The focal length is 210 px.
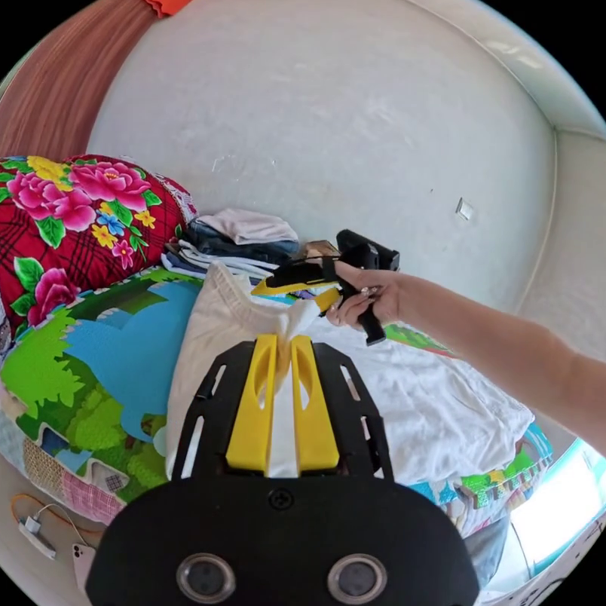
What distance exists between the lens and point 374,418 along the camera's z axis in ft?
0.231

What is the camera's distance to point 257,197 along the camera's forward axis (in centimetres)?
104.3

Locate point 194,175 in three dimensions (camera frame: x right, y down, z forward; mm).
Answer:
(-568, -713, 956)

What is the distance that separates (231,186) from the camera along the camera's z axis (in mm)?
1007

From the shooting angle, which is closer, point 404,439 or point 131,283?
point 404,439

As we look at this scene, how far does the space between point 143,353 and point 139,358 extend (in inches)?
0.54

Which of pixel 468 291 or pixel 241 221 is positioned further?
pixel 468 291

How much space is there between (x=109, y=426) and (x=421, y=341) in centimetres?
107.7

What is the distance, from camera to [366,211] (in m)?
1.106

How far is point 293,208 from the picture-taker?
1080 millimetres

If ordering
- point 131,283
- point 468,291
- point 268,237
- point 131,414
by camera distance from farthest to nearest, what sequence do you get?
point 468,291
point 268,237
point 131,283
point 131,414

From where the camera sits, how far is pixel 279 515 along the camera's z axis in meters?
0.035

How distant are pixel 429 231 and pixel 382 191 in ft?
1.261

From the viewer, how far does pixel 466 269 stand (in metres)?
1.256

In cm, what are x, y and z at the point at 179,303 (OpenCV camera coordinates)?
(-31.2, -0.6, 48.2)

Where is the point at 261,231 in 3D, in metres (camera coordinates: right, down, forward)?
(-0.137, -0.248, 0.702)

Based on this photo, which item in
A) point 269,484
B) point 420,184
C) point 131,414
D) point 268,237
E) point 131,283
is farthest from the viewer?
point 420,184

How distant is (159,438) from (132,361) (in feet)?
0.480

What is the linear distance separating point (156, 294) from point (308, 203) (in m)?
0.881

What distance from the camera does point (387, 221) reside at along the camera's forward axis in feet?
3.714

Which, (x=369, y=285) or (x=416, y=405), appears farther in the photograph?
(x=416, y=405)

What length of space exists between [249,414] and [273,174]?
1182 mm

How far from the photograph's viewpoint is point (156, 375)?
0.261 m
